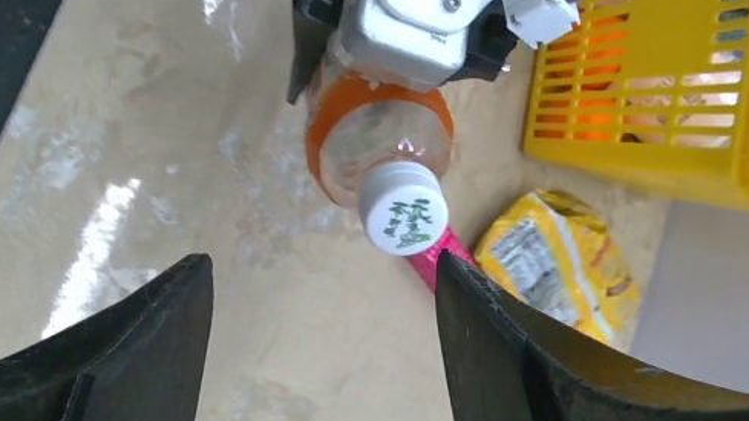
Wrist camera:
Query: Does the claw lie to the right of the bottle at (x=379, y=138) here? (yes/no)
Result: no
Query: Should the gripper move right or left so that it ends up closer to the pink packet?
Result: right
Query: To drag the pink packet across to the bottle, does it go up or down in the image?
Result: up
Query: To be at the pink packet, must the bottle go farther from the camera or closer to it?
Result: farther
